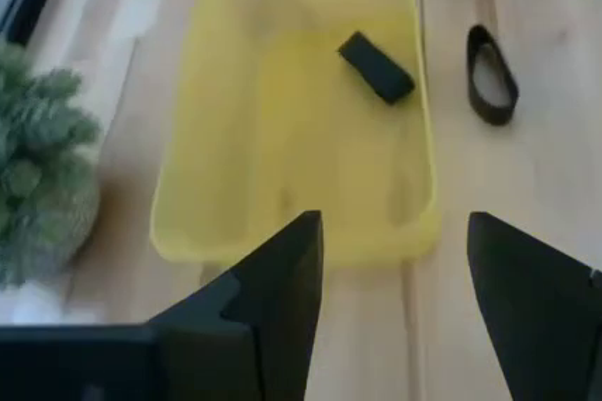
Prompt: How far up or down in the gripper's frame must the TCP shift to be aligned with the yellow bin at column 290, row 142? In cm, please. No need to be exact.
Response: down: 3

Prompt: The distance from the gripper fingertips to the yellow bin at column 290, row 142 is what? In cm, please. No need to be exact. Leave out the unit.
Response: 18

